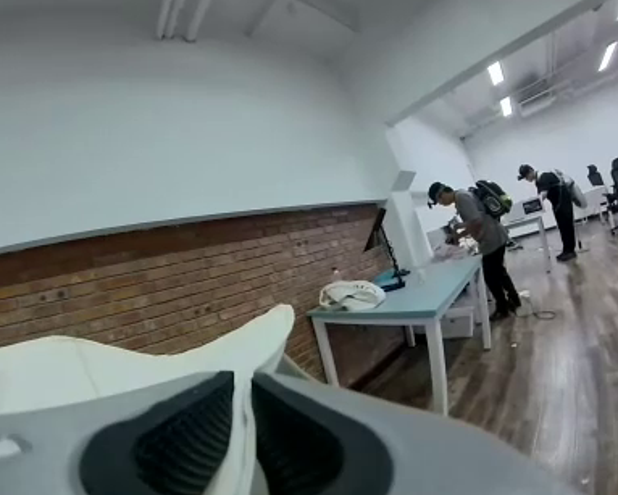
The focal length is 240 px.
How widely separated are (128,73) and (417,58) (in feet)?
7.591

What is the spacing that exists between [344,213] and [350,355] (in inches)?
44.16

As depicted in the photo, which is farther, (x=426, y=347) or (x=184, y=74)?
(x=426, y=347)

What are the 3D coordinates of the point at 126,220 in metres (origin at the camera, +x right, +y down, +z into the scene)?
(-0.750, -0.124, 0.825)

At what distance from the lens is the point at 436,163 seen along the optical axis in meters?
3.816

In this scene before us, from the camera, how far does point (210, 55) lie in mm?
1355

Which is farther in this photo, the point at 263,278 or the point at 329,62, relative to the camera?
the point at 329,62

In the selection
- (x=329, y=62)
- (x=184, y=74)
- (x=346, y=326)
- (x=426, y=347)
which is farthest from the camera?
(x=329, y=62)

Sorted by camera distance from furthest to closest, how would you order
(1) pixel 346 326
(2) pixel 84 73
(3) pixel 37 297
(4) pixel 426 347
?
1. (4) pixel 426 347
2. (1) pixel 346 326
3. (2) pixel 84 73
4. (3) pixel 37 297

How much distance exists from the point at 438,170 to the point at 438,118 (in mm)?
2010

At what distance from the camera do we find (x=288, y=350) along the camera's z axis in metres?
1.407

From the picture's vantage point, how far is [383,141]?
7.594 ft

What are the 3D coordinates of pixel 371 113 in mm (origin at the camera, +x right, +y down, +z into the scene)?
(676, -1319, 2346)

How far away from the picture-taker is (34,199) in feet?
1.848

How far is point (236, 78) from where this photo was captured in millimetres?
1457

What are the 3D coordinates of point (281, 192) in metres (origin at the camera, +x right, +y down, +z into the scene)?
(-0.158, -0.334, 1.464)

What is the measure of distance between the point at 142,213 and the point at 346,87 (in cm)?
251.2

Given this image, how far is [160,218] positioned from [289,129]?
114.9cm

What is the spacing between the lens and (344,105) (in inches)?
92.33

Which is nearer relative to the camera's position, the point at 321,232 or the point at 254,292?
the point at 254,292

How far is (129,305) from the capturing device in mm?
869

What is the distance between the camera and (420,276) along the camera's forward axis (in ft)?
5.117

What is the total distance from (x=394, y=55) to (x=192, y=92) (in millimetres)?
1961
